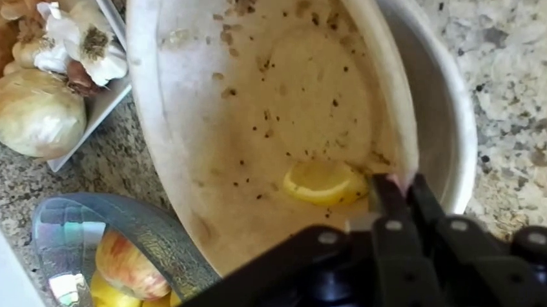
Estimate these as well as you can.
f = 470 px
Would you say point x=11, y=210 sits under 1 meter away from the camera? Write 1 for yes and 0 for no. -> 1
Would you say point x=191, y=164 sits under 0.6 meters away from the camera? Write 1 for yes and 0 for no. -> 1
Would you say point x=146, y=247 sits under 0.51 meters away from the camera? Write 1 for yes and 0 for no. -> 1
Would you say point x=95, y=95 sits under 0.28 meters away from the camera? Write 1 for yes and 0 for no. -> 0
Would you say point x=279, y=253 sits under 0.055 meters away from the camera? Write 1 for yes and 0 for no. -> 0
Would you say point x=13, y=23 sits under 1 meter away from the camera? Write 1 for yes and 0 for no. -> 1
